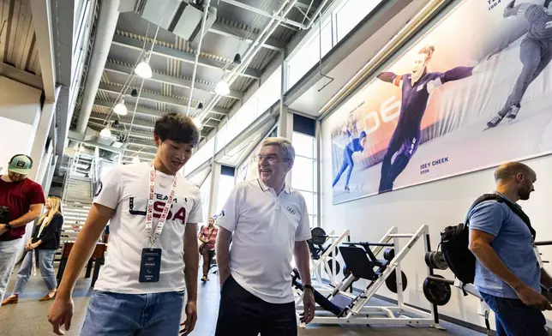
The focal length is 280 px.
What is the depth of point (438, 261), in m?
2.857
